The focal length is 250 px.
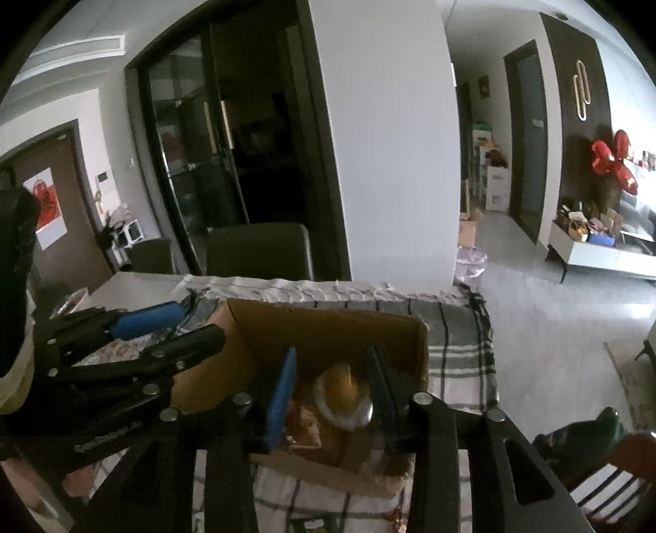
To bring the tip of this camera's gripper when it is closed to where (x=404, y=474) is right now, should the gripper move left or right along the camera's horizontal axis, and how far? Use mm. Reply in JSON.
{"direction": "right", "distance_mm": 41}

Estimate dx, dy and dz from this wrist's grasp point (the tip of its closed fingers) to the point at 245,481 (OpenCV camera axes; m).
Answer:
(-0.021, 0.010, -0.087)

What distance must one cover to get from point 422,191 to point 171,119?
5.717 feet

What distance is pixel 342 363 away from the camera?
0.940 ft

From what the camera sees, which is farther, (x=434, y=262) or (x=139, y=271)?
(x=434, y=262)

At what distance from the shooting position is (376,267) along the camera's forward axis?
141.0cm

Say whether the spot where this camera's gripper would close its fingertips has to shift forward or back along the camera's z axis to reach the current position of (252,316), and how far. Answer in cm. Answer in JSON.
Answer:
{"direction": "forward", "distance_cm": 16.1}

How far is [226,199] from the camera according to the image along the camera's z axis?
1.540m

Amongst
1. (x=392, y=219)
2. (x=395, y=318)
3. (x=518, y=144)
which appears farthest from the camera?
(x=518, y=144)

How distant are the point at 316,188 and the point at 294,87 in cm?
63.8

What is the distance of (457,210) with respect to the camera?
1100 millimetres

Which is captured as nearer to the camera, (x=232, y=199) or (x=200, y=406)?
(x=200, y=406)

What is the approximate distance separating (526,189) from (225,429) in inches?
127.44

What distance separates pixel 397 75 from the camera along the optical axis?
31.66 inches

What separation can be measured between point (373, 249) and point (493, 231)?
177.1cm

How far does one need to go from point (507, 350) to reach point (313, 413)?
1.323 metres

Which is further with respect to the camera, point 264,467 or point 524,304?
point 524,304

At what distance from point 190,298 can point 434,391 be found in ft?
1.937

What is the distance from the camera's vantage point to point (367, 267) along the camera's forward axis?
1428 millimetres

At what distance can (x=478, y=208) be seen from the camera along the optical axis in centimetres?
275.1

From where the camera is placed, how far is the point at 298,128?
1259mm

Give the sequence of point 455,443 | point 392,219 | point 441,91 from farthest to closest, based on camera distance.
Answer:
point 392,219
point 441,91
point 455,443

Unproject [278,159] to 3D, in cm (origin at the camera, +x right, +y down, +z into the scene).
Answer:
(-32.3, -74.4, 137.8)

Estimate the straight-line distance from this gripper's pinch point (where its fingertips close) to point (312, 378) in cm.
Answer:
21.8

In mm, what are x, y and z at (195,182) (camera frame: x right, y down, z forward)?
(-981, -716, 1525)

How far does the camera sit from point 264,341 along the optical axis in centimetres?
31.2

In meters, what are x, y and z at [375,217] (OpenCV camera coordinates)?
(0.221, -0.326, 1.242)
